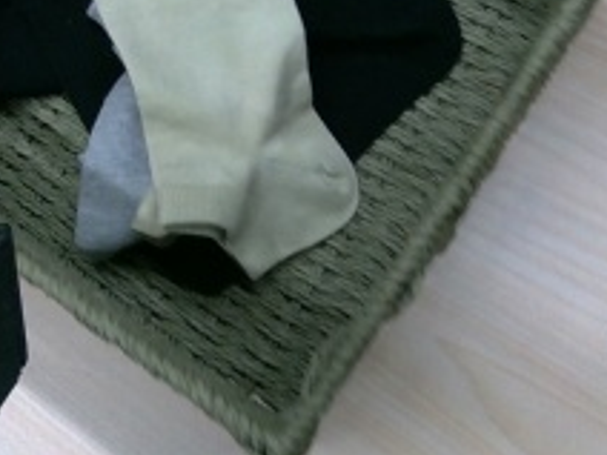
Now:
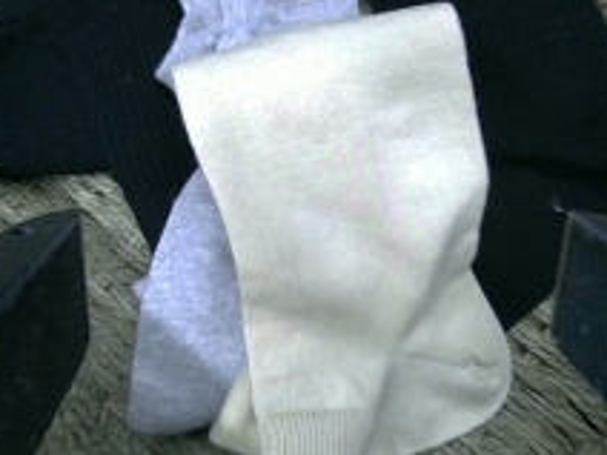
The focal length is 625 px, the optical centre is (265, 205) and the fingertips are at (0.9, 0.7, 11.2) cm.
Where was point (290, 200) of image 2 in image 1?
[173, 56]
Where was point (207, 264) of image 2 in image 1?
[126, 123]
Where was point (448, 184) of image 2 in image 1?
[277, 35]
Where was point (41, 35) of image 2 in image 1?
[8, 6]
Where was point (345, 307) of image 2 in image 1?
[215, 120]
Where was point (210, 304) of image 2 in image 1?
[131, 152]
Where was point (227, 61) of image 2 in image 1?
out of view
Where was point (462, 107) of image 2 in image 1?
out of view
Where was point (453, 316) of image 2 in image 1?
[304, 139]
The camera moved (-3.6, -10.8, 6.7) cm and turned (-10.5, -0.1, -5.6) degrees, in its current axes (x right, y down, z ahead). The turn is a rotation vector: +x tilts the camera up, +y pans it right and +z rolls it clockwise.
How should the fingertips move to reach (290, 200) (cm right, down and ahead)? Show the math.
In image 1: (173, 56)
Lens distortion: small
Corrected for the turn = (173, 56) rotated by (10.5, 0.1, 5.6) degrees = (190, -81)
Disparity in y = -81 - 200 = -281 px
Pixels from centre = -81 - 205 = -286 px
Depth = (focal length * move down - pixels from centre * move ahead) / disparity = (625 * (-10.8) - (-286) * 6.7) / (-281) = (-6750 - (-1916.2)) / (-281) = -4833.8 / (-281) = 17.2 cm
Right of the camera = (x - centre x) * depth / focal length = (290 - 265) * 17.2 / 625 = 0.7 cm
Down from the camera = (y - centre y) * depth / focal length = (200 - 205) * 17.2 / 625 = -0.1 cm
From the fingertips = (right, down, depth) - fingertips = (0.7, -0.1, 17.2) - (0.9, 0.7, 11.2) = (-0.2, -0.8, 6.0) cm
Is that point where the fingertips would close? no
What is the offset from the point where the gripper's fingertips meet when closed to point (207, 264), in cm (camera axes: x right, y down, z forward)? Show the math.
In image 1: (126, 123)
Lens distortion: small
Corrected for the turn = (126, 123) rotated by (10.5, 0.1, 5.6) degrees = (136, -12)
Disparity in y = -12 - 264 = -276 px
Pixels from centre = -12 - 205 = -217 px
Depth = (focal length * move down - pixels from centre * move ahead) / disparity = (625 * (-10.8) - (-217) * 6.7) / (-276) = (-6750 - (-1453.9)) / (-276) = -5296.1 / (-276) = 19.2 cm
Right of the camera = (x - centre x) * depth / focal length = (207 - 265) * 19.2 / 625 = -1.8 cm
Down from the camera = (y - centre y) * depth / focal length = (264 - 205) * 19.2 / 625 = 1.8 cm
From the fingertips = (right, down, depth) - fingertips = (-1.8, 1.8, 19.2) - (0.9, 0.7, 11.2) = (-2.7, 1.1, 8.0) cm
Is that point where the fingertips would close? no
